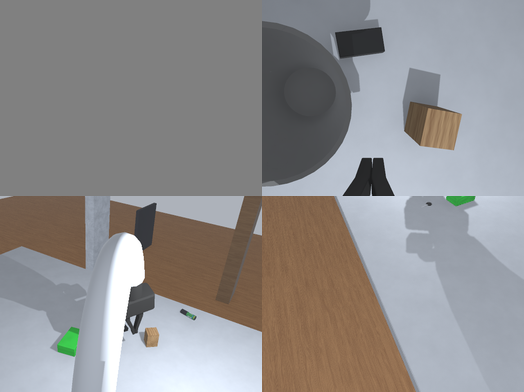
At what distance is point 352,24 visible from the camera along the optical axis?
0.20 meters

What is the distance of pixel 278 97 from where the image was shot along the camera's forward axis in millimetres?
175

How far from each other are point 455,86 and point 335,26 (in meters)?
0.17

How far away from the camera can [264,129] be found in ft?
0.44

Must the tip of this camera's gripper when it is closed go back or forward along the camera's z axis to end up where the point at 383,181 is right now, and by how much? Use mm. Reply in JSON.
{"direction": "back", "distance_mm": 26}

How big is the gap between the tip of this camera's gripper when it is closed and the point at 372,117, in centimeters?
8.4

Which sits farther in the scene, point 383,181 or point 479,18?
point 479,18

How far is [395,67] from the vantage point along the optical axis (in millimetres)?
218

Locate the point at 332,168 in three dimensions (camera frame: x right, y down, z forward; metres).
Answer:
(-0.074, 0.085, 0.212)

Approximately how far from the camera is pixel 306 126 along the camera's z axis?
6.53 inches

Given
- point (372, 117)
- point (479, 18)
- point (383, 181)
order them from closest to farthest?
point (383, 181) < point (372, 117) < point (479, 18)

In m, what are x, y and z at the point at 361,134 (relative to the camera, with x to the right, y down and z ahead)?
(-0.039, 0.044, 0.216)

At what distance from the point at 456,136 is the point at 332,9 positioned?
0.19m

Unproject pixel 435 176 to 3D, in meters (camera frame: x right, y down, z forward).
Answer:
(0.058, 0.108, 0.248)

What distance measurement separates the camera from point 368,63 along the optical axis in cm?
20.9

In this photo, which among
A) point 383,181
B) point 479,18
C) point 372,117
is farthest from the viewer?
point 479,18

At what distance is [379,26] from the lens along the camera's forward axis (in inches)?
8.19

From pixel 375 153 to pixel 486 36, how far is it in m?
0.21

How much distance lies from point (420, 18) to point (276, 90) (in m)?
0.18

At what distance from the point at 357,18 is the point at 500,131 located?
0.818 ft

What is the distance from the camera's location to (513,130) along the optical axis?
27.2 centimetres

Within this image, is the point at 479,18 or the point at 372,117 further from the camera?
the point at 479,18

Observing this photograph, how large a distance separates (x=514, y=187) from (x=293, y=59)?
34.8 centimetres

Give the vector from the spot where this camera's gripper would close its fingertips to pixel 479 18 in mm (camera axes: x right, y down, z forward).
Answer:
(129, -157, 100)

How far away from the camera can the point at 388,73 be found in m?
0.22
